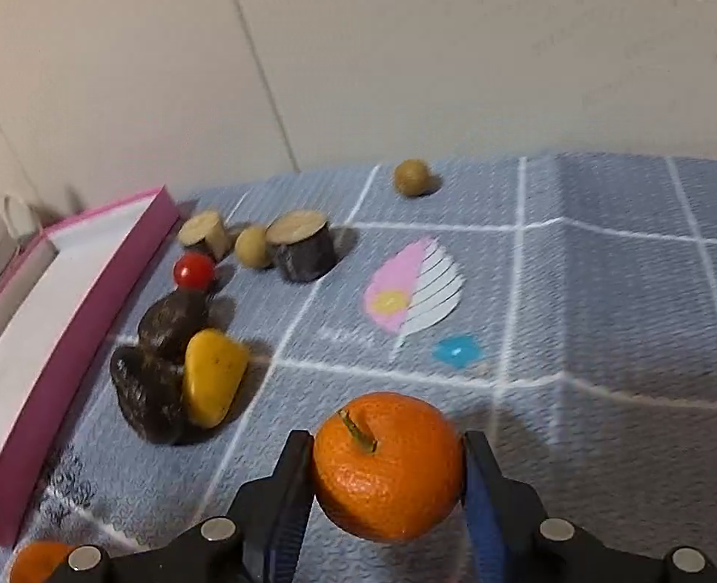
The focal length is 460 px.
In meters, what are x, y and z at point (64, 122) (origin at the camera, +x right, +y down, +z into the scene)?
(-0.320, -0.187, 0.397)

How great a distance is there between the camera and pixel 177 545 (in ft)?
0.229

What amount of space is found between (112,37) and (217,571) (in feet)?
1.376

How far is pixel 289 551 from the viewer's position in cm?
7.9

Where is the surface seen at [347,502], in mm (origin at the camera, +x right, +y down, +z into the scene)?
(-3, 48, 96)

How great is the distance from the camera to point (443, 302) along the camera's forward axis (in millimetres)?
215

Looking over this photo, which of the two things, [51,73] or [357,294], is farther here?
[51,73]

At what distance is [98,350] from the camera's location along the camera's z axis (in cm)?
26.5

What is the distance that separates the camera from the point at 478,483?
94mm

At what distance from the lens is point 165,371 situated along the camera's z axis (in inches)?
7.06

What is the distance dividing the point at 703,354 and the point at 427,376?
121 mm

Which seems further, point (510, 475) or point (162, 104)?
point (162, 104)

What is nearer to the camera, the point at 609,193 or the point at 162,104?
the point at 609,193

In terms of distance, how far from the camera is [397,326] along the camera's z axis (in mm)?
211

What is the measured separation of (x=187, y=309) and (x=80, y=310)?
3.58 inches

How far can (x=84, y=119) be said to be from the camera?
0.388m

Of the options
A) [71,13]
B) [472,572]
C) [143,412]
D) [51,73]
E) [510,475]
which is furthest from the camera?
[51,73]

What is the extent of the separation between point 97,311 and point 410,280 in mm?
204

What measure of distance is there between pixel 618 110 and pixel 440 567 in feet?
0.943

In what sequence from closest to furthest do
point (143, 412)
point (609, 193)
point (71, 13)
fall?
1. point (143, 412)
2. point (609, 193)
3. point (71, 13)

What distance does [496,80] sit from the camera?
27.1 centimetres

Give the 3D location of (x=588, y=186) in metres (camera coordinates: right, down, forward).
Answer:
(0.140, -0.066, 0.251)

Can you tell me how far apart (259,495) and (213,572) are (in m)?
0.024
